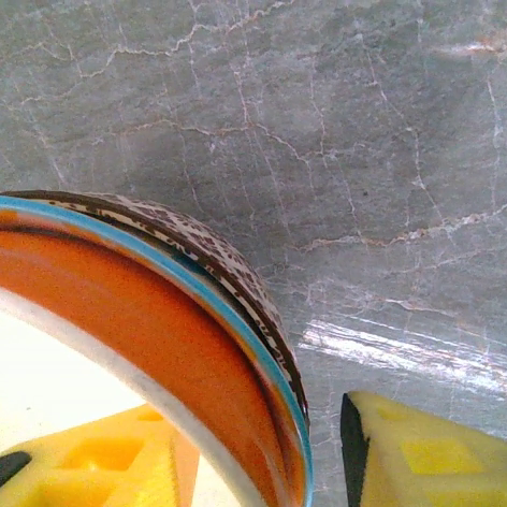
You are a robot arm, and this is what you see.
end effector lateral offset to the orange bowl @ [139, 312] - Left 2.0 centimetres.
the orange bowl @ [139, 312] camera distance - 6.5 centimetres.
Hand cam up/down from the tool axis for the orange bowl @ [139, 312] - Up.
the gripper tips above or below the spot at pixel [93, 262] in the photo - Below.
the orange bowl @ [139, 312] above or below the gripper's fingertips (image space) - Above.
